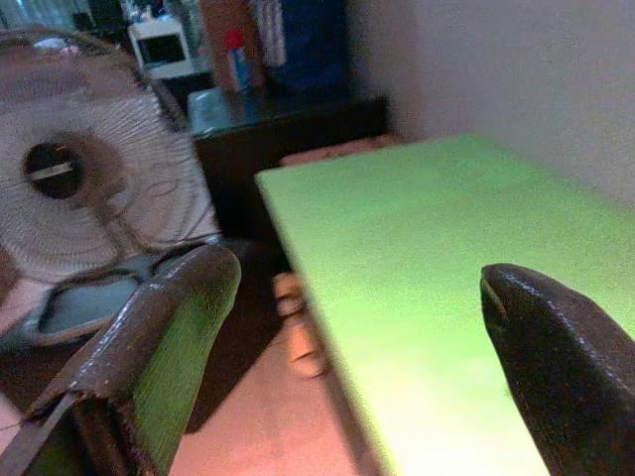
<question>Next: point (31, 99) or point (302, 458), which is closer to the camera?</question>
<answer>point (31, 99)</answer>
<question>Next: point (608, 333) or point (221, 307), which is closer to the camera?</question>
<answer>point (608, 333)</answer>
<question>How far off is point (110, 364) from whoever took this picture?</question>
<answer>around 61 millimeters</answer>
<question>What is the Euclidean distance between point (302, 458) and point (120, 358)?</question>
<answer>around 874 millimeters</answer>
